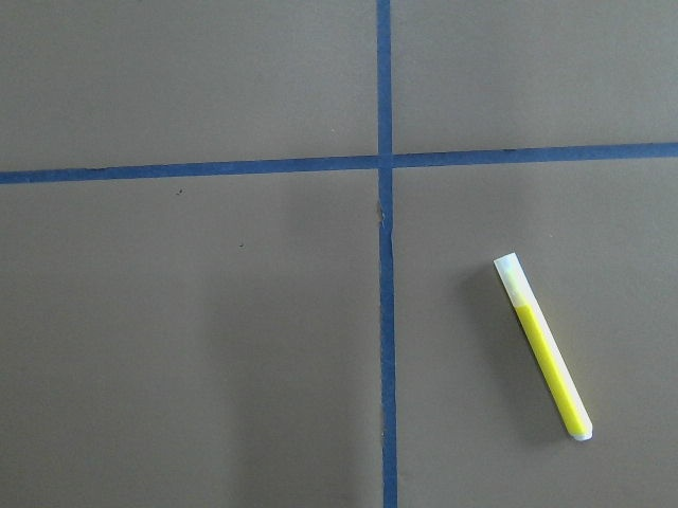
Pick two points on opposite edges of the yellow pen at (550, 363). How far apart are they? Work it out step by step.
True span ≈ 13.4 cm
Edge pixels: (503, 256), (585, 440)
Span in pixels = √((585 − 503)² + (440 − 256)²) = 201 px
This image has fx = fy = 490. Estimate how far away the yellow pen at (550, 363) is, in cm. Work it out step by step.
Distance = focal length × true span ÷ span in pixels = 490 × 13.4 ÷ 201 = 32.7 cm
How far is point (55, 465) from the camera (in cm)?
37.6
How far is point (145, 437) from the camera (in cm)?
37.0
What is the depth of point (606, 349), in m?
0.337
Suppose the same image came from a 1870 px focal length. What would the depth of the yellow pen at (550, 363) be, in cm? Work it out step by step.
Distance = focal length × true span ÷ span in pixels = 1870 × 13.4 ÷ 201 = 124.7 cm
